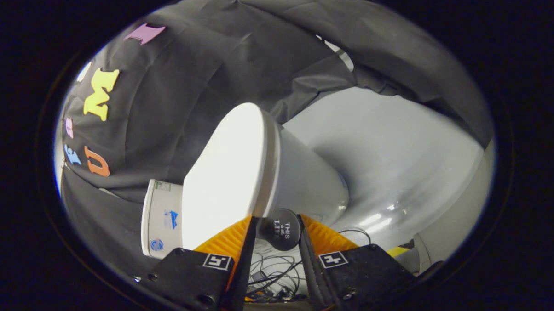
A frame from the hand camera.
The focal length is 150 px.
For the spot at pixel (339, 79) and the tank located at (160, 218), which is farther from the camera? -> The spot at pixel (339, 79).
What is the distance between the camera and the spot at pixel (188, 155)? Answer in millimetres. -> Approx. 974 mm.
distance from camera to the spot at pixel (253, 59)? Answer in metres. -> Approx. 0.641 m.
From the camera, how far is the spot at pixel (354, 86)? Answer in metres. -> Approx. 0.645 m.
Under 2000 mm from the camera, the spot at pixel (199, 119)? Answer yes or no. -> Yes.
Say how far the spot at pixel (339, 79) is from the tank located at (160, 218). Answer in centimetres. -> Approx. 108.1 cm.
